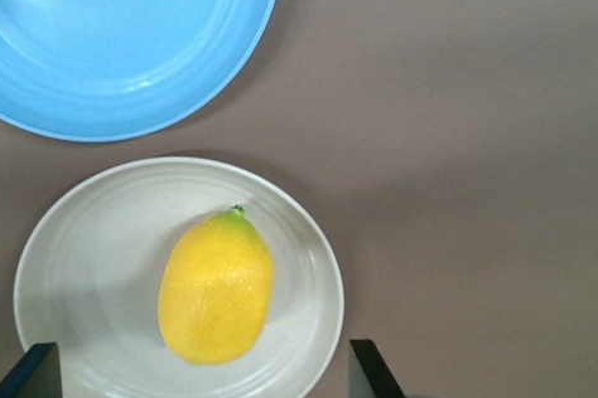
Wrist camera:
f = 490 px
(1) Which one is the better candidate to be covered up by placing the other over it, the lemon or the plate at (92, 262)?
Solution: The lemon
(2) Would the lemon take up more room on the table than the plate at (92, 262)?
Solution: No
